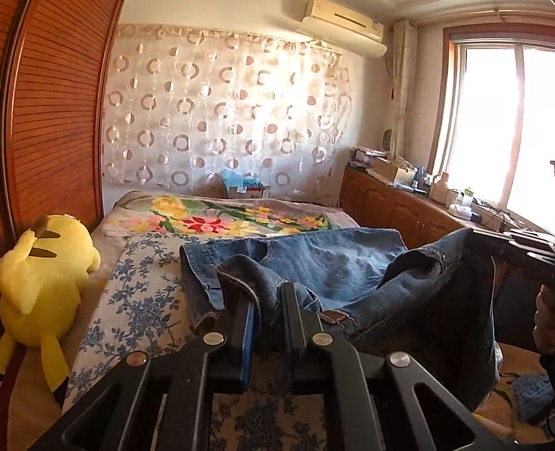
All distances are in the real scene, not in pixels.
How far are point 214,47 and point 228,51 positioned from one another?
0.401 ft

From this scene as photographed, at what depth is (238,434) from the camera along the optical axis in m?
0.18

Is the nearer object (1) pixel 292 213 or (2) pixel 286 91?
(1) pixel 292 213

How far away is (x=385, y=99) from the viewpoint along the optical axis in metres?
2.25

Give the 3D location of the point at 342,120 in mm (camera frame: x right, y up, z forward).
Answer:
(616, 989, 2216)

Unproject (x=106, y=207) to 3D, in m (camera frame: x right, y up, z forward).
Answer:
(-1.481, 0.170, 1.851)

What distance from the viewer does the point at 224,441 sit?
6.57 inches

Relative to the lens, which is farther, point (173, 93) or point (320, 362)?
point (173, 93)

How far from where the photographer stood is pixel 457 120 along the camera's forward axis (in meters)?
1.67

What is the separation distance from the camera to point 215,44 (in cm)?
163.5

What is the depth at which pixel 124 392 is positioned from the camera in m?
0.05

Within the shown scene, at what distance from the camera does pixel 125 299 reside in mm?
308

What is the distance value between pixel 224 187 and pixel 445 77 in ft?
7.20

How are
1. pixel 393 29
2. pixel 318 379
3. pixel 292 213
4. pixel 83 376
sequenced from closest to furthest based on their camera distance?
pixel 318 379, pixel 83 376, pixel 292 213, pixel 393 29

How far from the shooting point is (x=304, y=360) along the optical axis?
2.72 inches

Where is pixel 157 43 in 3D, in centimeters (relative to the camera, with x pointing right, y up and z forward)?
(-93.6, 145.6, 147.8)

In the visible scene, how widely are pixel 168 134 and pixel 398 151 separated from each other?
6.587 feet

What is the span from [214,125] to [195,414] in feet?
6.98

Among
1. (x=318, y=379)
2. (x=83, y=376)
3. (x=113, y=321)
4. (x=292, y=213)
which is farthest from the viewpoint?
(x=292, y=213)

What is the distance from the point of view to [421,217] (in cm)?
157.3

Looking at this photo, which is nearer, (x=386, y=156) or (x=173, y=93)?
(x=173, y=93)

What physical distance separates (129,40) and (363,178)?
236.6 centimetres

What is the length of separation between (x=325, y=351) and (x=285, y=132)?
87.79 inches
